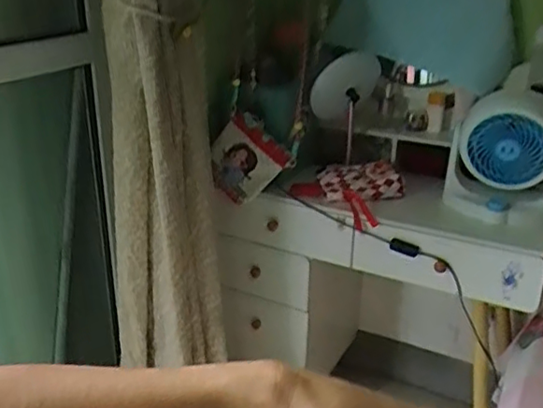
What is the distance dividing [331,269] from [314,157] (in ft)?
0.932

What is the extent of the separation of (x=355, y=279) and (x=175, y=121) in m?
0.715

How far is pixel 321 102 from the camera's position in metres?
1.504

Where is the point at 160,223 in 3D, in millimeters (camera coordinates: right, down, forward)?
(-229, 40, 1271)

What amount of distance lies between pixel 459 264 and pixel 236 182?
52.2cm

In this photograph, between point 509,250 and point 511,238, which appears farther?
point 511,238

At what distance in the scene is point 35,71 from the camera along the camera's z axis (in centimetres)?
118.8

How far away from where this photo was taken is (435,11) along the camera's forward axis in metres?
1.512

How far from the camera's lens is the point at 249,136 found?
1472 millimetres

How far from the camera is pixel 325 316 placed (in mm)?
1753

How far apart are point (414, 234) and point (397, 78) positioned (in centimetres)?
45.2

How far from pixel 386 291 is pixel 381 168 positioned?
19.40 inches

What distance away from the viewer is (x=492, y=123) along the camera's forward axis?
4.298 ft

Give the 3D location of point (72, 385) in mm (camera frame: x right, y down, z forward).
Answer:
(-93, 85, 286)

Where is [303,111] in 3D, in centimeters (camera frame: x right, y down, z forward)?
(7.5, -21.9, 148.6)

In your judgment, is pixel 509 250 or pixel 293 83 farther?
pixel 293 83

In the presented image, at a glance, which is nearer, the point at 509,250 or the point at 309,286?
the point at 509,250

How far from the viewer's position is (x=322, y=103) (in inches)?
59.29

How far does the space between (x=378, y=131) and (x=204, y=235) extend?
54.4 cm

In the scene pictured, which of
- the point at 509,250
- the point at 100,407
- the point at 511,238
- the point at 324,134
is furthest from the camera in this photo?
the point at 324,134

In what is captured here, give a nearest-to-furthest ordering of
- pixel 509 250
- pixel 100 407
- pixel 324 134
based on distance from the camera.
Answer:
1. pixel 100 407
2. pixel 509 250
3. pixel 324 134

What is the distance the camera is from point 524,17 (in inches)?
56.82

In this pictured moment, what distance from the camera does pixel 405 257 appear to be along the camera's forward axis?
4.502ft
